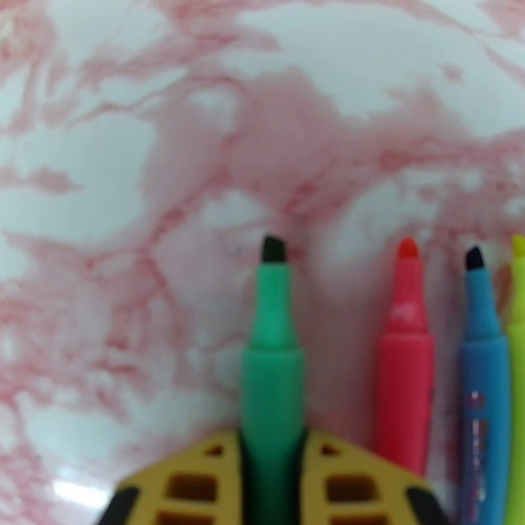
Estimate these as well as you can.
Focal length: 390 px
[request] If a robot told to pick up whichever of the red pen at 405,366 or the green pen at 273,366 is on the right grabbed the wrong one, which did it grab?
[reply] the green pen
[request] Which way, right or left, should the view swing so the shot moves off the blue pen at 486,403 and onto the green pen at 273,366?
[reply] left
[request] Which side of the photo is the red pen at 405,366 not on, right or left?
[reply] left
